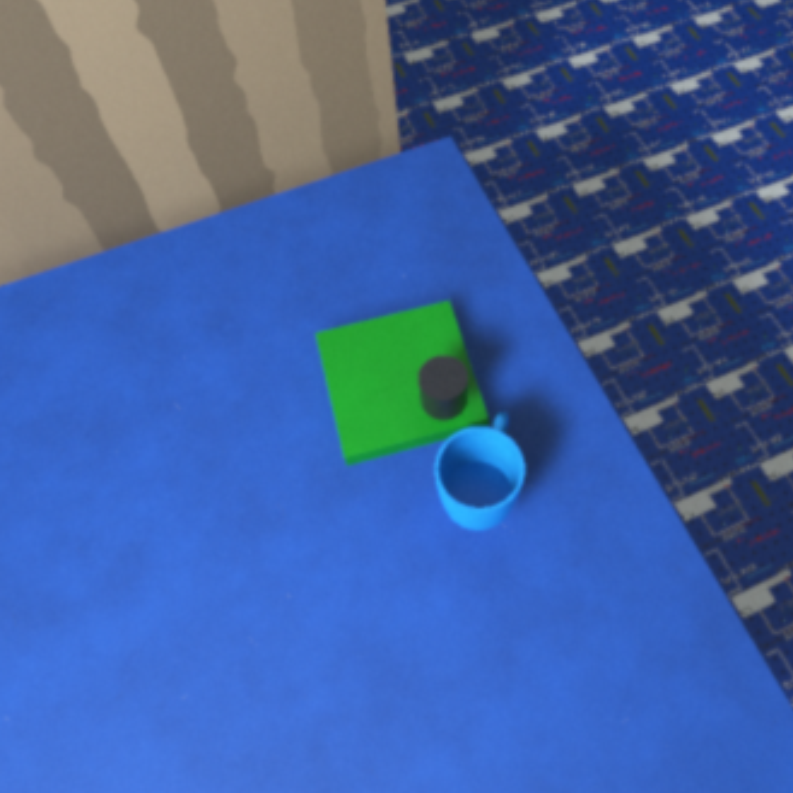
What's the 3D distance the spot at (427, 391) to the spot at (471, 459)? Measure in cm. 8 centimeters
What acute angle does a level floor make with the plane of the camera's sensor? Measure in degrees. 27 deg
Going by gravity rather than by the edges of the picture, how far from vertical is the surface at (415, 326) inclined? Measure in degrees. 90 deg
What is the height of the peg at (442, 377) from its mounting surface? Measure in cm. 4 centimeters
